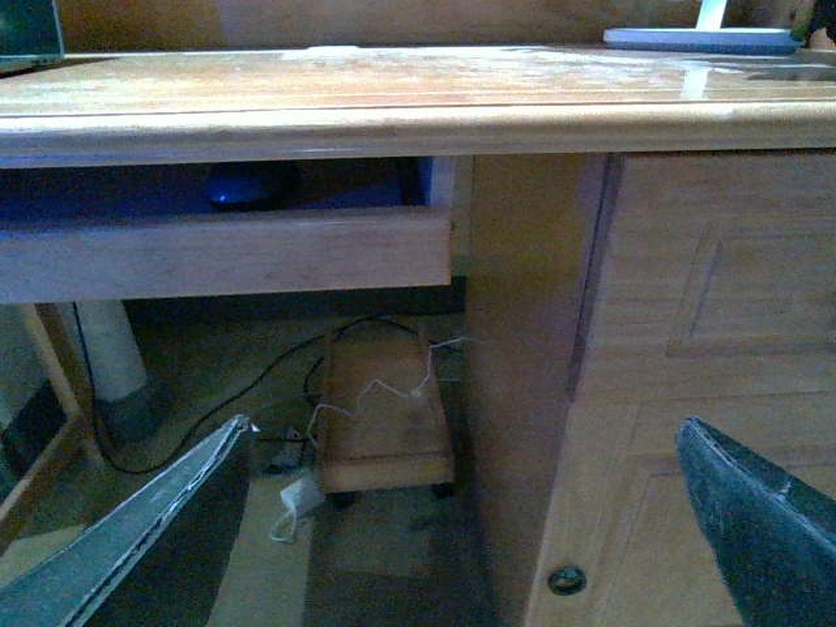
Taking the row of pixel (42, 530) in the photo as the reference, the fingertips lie above it.
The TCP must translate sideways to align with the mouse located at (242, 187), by 116 mm left.
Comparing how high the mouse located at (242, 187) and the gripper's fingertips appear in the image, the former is higher.
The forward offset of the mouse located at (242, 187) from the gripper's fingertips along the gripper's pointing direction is 238 mm.
